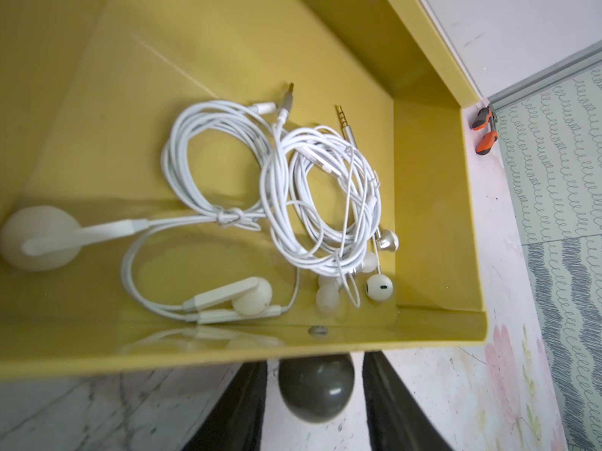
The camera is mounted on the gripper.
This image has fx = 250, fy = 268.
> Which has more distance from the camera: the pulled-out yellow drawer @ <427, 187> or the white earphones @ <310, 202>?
The pulled-out yellow drawer sits farther back.
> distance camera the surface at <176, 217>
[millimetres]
I'd estimate 93 mm.
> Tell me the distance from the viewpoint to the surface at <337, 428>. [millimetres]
The camera is 132 mm from the surface at <337, 428>.
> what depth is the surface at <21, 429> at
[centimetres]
Around 7.2 cm.
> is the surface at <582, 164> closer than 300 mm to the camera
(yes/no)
no
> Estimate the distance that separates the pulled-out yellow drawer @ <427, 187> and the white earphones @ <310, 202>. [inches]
I get 3.7 in.
